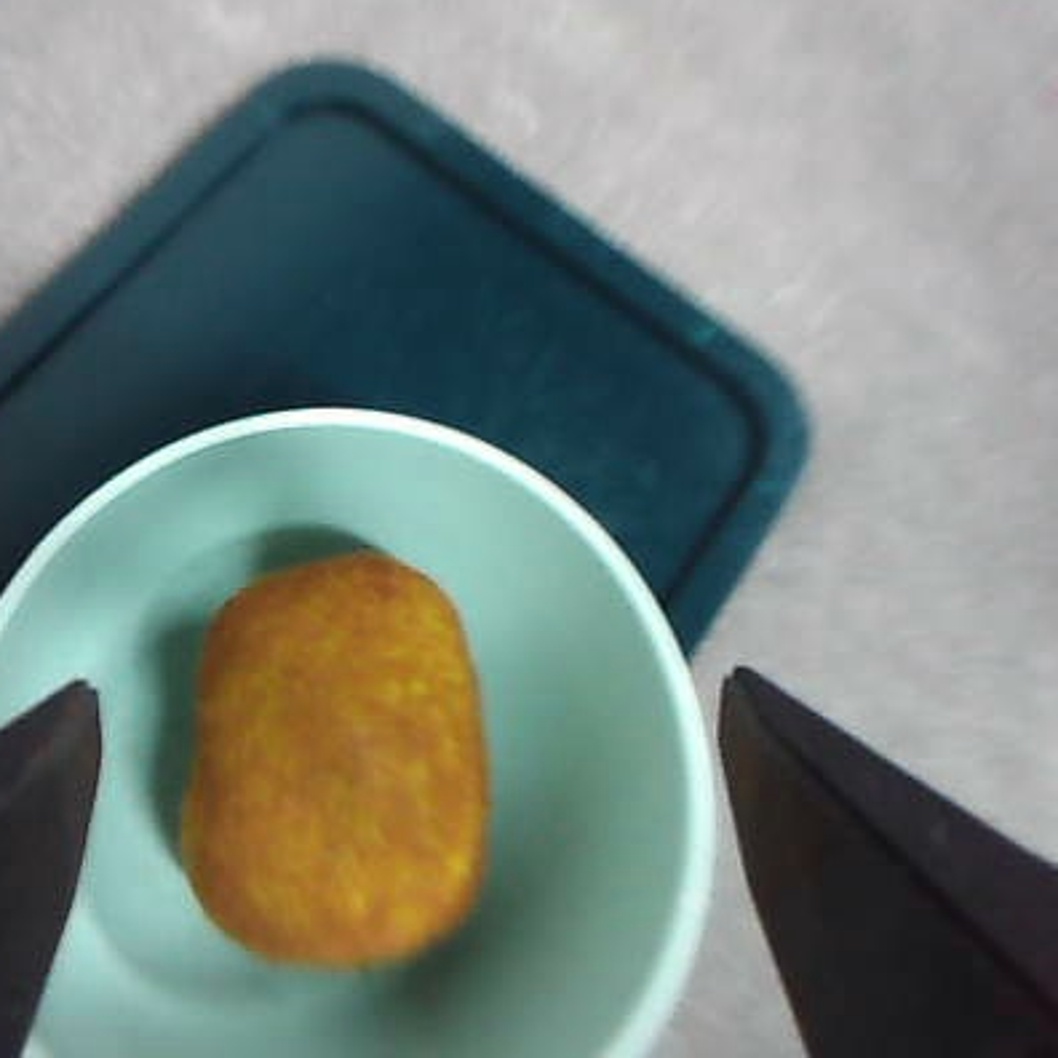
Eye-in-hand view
Which way, left or right, should you tell someone standing in front of the camera and facing it to turn so the rectangular tray near [332, 249] is straight ahead?

Right

The rectangular tray near [332, 249] lands on which side, right or left, if the image is flipped top-to-bottom?

Left

